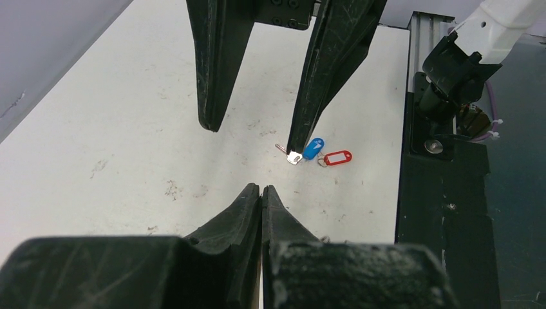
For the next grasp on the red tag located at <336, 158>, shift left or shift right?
Right
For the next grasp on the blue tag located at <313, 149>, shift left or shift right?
Right
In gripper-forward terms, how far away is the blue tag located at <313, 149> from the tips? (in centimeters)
Approx. 23.3 centimeters
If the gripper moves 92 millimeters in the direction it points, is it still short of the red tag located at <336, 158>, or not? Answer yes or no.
Yes
